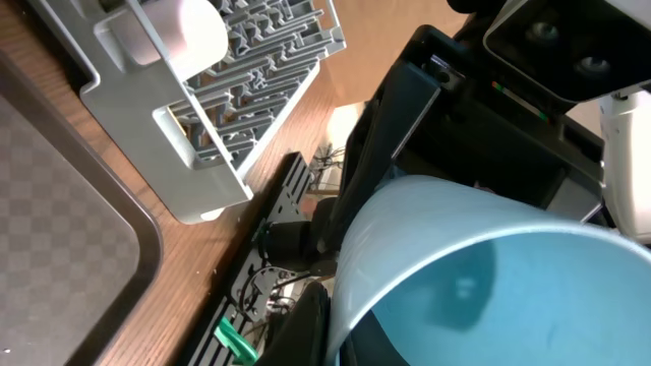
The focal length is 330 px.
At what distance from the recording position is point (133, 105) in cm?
27.4

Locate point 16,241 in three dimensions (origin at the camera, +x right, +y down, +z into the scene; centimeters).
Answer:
(-21.5, 4.0, 22.6)

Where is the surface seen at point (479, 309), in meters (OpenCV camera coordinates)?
(0.055, 0.046, 0.119)

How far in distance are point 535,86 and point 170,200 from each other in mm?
325

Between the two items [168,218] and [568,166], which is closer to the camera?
[568,166]

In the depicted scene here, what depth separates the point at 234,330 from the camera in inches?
14.52

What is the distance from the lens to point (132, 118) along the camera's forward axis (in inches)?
11.13

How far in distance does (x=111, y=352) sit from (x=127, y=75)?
0.229 meters

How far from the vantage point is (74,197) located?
26.3 centimetres

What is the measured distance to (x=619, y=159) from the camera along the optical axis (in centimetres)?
24.0

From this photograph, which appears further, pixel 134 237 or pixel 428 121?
pixel 134 237

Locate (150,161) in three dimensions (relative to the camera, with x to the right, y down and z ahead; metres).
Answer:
(-0.167, -0.021, 0.309)

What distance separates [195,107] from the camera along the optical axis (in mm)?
267

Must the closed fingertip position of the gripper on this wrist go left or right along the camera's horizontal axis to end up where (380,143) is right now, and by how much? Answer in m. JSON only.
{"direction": "right", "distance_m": 0.022}

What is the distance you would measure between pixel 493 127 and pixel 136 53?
25.7cm

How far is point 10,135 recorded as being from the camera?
231 mm

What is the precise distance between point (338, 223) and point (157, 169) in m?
0.247

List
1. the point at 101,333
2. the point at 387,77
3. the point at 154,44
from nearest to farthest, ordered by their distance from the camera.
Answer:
the point at 387,77 → the point at 154,44 → the point at 101,333

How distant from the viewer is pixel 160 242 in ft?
1.038

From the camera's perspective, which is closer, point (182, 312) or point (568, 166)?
point (568, 166)

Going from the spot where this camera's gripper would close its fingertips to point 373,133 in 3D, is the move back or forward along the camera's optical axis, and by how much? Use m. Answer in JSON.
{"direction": "forward", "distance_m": 0.036}

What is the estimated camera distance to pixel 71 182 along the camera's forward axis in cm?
26.3

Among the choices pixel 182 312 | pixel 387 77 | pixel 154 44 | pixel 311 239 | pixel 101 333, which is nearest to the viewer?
pixel 387 77

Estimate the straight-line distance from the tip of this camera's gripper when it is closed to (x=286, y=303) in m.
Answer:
0.430

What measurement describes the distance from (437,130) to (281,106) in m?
0.364

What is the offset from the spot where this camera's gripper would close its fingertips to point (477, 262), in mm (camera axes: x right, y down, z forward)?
(55, -5, 24)

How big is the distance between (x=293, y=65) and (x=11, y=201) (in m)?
0.452
